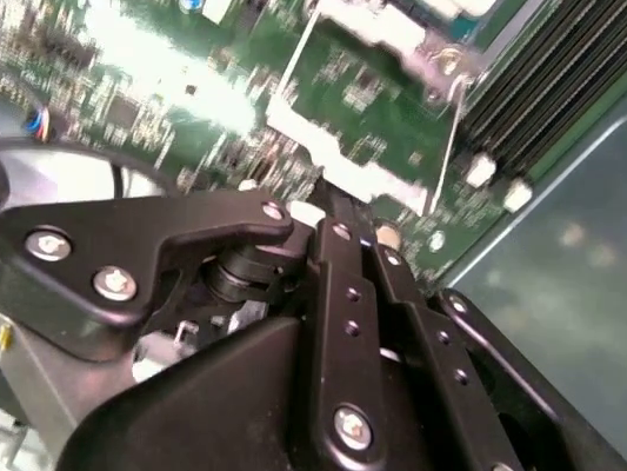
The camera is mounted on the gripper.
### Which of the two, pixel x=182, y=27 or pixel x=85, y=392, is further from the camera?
Pixel x=182, y=27.

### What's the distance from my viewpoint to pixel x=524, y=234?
About 0.200 m.

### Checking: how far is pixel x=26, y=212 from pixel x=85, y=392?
About 0.030 m.

